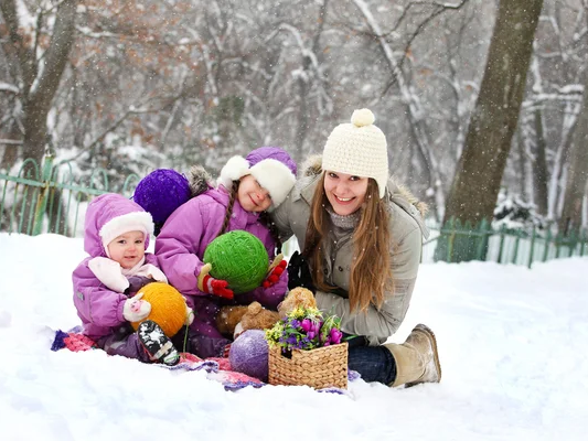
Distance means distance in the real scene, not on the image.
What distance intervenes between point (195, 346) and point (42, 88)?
438 inches

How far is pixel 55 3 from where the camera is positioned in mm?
15277

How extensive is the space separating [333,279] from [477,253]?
7295 mm

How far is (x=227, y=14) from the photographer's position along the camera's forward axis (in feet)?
75.8

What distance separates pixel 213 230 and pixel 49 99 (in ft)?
35.7

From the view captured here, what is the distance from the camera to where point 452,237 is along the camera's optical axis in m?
10.6

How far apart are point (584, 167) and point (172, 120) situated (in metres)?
12.5

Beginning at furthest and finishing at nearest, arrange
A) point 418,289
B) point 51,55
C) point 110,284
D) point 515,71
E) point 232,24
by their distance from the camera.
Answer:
point 232,24 → point 51,55 → point 515,71 → point 418,289 → point 110,284

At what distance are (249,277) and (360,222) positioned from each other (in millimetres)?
677

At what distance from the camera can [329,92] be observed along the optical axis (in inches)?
977

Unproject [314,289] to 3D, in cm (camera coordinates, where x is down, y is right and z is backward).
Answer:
(41, 12, -419)

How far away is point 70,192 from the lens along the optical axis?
8.29m

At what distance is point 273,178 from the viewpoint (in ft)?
13.4

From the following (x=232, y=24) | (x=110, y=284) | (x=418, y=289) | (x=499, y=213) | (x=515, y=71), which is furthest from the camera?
(x=232, y=24)

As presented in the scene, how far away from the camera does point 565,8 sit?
25.8m

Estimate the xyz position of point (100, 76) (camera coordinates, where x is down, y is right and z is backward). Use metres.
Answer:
(-3.87, -5.19, -18.93)

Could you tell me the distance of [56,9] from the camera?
50.1 feet

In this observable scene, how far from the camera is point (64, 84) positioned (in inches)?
750

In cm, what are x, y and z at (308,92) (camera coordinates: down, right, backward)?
(-446, 50, -2444)

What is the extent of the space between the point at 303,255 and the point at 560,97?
791 inches

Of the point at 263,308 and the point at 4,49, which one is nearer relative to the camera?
the point at 263,308

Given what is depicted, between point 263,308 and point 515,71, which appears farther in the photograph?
point 515,71
